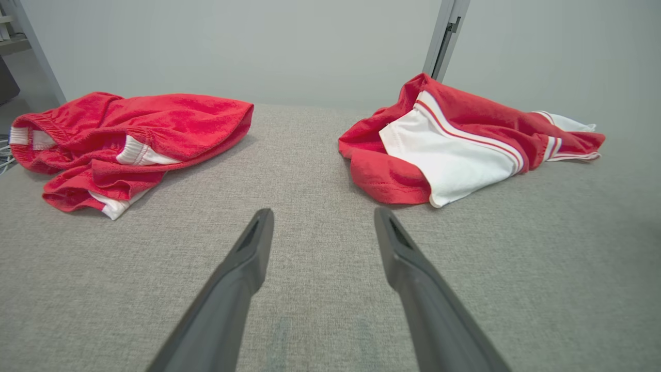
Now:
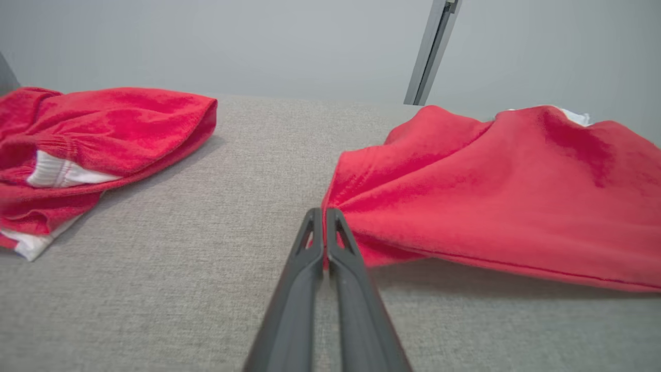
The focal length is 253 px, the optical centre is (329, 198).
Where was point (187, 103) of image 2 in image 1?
[229, 107]
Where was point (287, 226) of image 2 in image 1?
[311, 201]
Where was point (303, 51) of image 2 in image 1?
[318, 67]
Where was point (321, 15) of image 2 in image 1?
[334, 35]
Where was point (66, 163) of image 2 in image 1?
[144, 146]
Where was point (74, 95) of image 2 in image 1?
[137, 99]
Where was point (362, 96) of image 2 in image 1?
[370, 107]
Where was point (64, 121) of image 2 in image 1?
[134, 117]
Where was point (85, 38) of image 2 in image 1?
[124, 54]
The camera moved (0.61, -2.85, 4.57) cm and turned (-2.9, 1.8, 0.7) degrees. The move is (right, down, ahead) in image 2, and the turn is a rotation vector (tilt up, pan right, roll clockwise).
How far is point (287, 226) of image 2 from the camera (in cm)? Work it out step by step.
Same point in image 1: (311, 201)
Lens distortion: small
Corrected for the turn = (311, 201) rotated by (2.9, -1.8, -0.7) degrees = (303, 188)
Parallax in y = 188 - 226 = -38 px
Pixels from centre = 188 - 198 = -10 px
Depth = (focal length * move down - pixels from centre * move ahead) / parallax = (253 * (-2.85) - (-10) * 4.57) / (-38) = (-721.05 - (-45.7)) / (-38) = -675.35 / (-38) = 17.8 cm
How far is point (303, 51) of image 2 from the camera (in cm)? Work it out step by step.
Same point in image 1: (318, 67)
Lens distortion: small
Corrected for the turn = (318, 67) rotated by (2.9, -1.8, -0.7) degrees = (308, 50)
Parallax in x = 308 - 303 = 5 px, too small to triangulate
Depth: about 58.0 cm
